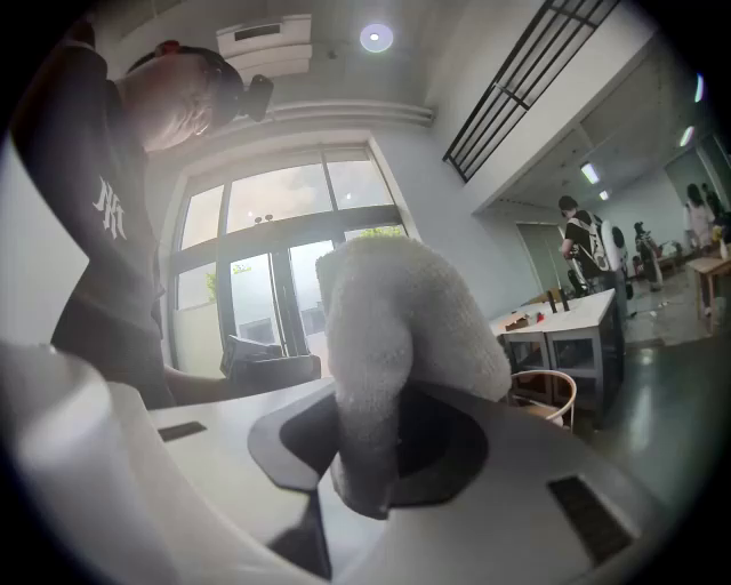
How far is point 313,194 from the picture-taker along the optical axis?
2.399m

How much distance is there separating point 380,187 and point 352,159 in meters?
0.882

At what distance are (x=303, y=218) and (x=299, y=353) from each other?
1.781m

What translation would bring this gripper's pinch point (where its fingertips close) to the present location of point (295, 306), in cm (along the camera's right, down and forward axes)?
(-85.7, 13.1, 186.9)

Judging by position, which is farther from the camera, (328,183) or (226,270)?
(328,183)

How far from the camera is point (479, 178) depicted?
2114mm

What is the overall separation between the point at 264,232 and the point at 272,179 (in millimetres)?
1099

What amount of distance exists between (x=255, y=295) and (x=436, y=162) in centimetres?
373.5

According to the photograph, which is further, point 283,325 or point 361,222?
point 361,222

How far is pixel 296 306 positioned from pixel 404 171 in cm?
262.9

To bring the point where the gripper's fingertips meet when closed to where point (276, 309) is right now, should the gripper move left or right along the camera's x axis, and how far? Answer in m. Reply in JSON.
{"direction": "left", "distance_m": 1.074}

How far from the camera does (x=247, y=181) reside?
2.289 meters

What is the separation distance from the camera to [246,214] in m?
2.147

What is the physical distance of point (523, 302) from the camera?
229.5cm

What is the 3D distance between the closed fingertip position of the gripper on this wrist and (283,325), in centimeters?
206.3

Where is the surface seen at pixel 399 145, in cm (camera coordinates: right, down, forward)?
(59.2, -272.0, 263.2)

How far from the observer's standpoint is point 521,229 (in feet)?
9.918

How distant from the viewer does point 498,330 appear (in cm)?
140.9

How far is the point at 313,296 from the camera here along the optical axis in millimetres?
2072

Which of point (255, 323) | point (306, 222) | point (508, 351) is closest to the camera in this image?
point (508, 351)

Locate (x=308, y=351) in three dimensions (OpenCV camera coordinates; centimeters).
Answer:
(-68.4, 70.2, 190.6)

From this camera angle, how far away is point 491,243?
242.8 cm

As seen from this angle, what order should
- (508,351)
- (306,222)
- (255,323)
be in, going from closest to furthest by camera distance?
(508,351) < (255,323) < (306,222)

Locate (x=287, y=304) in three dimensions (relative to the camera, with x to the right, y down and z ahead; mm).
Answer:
(-962, 157, 1960)

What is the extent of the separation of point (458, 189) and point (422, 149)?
43.89 inches

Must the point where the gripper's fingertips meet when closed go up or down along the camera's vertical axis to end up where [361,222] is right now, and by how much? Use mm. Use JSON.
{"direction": "up", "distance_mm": 1054}
